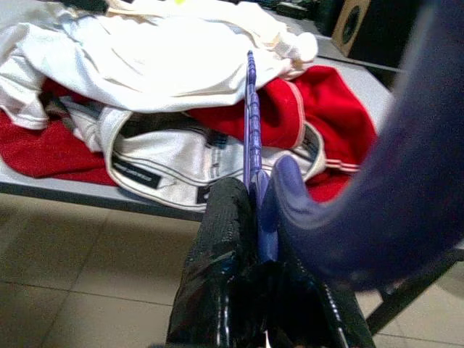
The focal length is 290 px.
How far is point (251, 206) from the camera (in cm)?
8.3
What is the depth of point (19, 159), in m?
0.284
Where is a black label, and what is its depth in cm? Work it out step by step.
Location: (138, 174)
Edges: (112, 162), (158, 183)
Size in pixels = sqrt((158 - 112)^2 + (183 - 162)^2) = 51 px
True size: about 4.6 cm
Depth = focal length * true size / size in pixels = 290 * 4.6 / 51 = 26.2 cm
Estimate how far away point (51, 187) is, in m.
0.276
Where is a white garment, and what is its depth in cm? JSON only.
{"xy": [176, 59], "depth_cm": 28.6}
